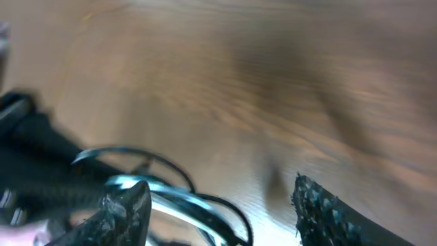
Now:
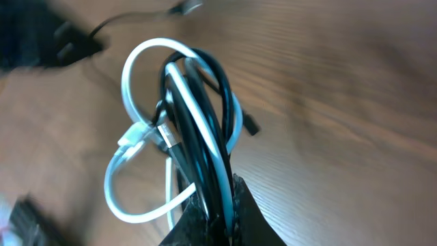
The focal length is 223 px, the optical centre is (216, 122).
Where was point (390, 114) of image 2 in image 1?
[353, 129]
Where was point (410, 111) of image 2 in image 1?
[372, 125]
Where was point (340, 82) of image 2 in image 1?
[306, 100]
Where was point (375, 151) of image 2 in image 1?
[339, 167]
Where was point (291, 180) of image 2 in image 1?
[263, 196]
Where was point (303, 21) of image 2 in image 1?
[275, 44]
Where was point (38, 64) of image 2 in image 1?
moved
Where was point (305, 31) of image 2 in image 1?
[276, 53]
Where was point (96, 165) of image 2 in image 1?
hidden
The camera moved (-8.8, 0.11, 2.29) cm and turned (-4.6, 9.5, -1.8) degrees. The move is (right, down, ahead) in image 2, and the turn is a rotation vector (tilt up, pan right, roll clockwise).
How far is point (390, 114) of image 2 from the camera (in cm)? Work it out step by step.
Same point in image 1: (353, 129)
Lens distortion: small
Corrected for the turn = (353, 129) rotated by (4.6, -9.5, 1.8) degrees = (306, 115)
Disparity in x = 306 − 390 = -84 px
Pixels from centre = 306 − 216 = 90 px
Depth = (focal length × move right − pixels from centre × move ahead) ÷ disparity = (223 × (-8.8) − 90 × 2.29) ÷ (-84) = (-1962.4 − 206.1) ÷ (-84) = -2168.5 ÷ (-84) = 25.8 cm
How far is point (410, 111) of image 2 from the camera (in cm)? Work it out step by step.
Same point in image 1: (372, 125)
Lens distortion: small
Corrected for the turn = (372, 125) rotated by (4.6, -9.5, 1.8) degrees = (323, 112)
Disparity in x = 323 − 410 = -87 px
Pixels from centre = 323 − 216 = 107 px
Depth = (focal length × move right − pixels from centre × move ahead) ÷ disparity = (223 × (-8.8) − 107 × 2.29) ÷ (-87) = (-1962.4 − 245.03) ÷ (-87) = -2207.43 ÷ (-87) = 25.4 cm
